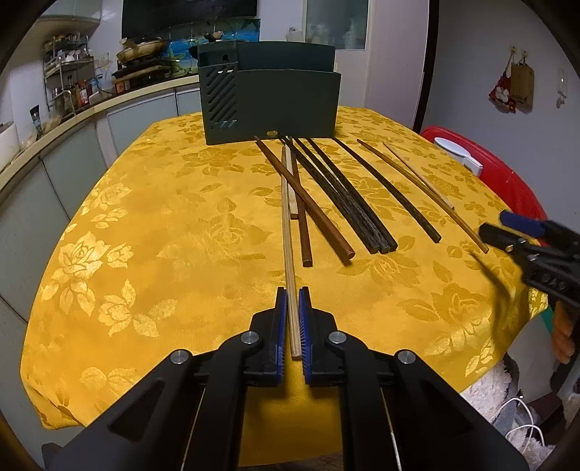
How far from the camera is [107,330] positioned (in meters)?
0.101

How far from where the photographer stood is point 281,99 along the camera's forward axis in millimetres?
280

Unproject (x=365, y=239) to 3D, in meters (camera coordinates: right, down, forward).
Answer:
(0.059, -0.001, 0.166)

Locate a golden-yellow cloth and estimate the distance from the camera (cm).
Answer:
[152, 224], 17.5 cm

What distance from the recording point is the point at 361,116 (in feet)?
1.608

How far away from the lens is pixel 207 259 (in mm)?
151

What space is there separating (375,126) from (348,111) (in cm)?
15.9

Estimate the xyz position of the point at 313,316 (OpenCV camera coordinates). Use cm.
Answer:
(1.0, 3.2, 9.0)

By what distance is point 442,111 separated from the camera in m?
1.487

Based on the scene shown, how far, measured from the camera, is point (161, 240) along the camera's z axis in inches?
6.38

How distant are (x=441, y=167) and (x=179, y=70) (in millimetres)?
1552

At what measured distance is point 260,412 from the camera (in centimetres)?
8.3

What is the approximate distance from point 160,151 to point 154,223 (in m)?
0.200

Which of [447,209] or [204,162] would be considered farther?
[204,162]

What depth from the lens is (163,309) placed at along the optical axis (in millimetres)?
120

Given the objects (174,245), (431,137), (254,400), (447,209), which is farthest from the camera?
(431,137)

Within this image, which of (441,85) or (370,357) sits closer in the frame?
(370,357)

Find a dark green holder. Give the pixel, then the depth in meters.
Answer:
[270,103], 0.281 meters

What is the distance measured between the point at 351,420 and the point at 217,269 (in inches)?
4.96
